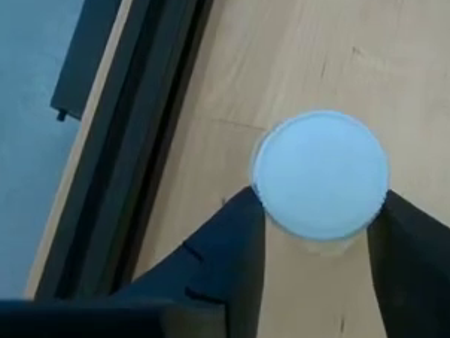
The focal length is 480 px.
Prompt: The white-capped bottle width?
Options: 2.7 cm | 1.4 cm
Response: 2.7 cm

Prompt: the depth at the white-capped bottle?
Options: 9.6 cm | 4.9 cm | 18.6 cm
Response: 9.6 cm

